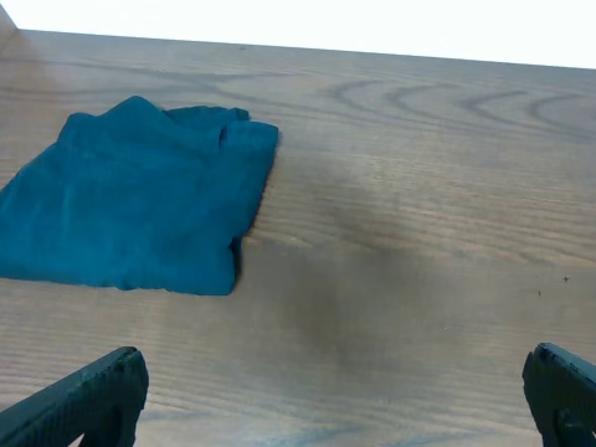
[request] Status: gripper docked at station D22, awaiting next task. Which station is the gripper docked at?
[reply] Station D22
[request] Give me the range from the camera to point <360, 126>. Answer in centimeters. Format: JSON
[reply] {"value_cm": 55}
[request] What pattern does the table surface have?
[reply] It has a brown wood-grain pattern.
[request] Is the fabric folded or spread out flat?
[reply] The fabric is folded.
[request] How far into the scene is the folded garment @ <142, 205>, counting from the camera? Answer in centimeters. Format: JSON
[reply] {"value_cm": 45}
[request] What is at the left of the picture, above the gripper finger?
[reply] A teal cloth
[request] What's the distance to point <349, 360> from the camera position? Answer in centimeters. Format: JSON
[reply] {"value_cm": 40}
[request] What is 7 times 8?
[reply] 7 times 8 is 56.
